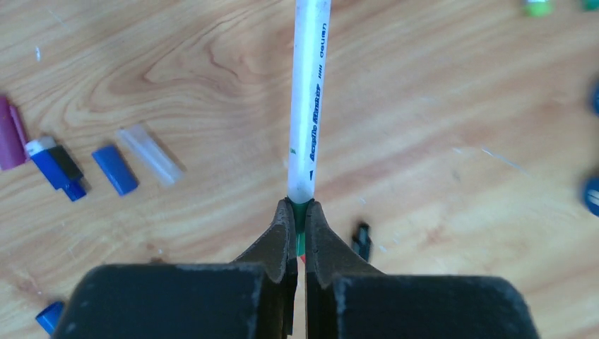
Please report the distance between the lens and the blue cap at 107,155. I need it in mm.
179mm

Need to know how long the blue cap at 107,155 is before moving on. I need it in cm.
3.0cm

